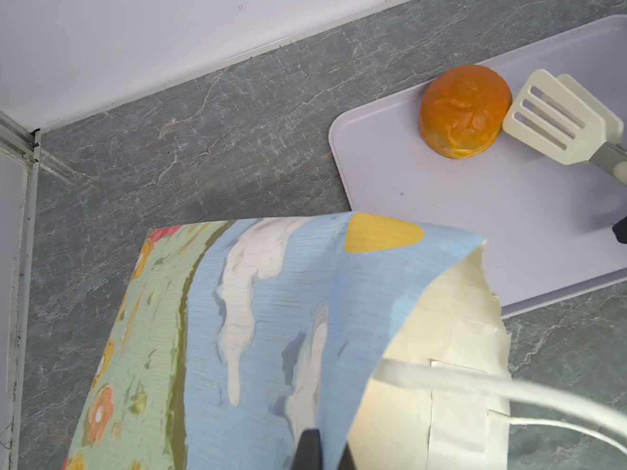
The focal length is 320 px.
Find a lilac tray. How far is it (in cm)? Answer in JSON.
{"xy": [543, 210], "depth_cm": 32.4}
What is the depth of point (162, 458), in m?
0.17
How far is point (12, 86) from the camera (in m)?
0.45
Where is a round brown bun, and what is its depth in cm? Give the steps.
Location: (465, 104)
Opposite edges: (423, 96), (501, 124)
Apparent span = sqrt((501 - 423)^2 + (124 - 96)^2) = 83 px
Physical span ≈ 8.5 cm
Distance from the camera = focal length * physical span / apparent span = 320 * 8.5 / 83 = 32.8 cm
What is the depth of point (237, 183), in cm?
40.0
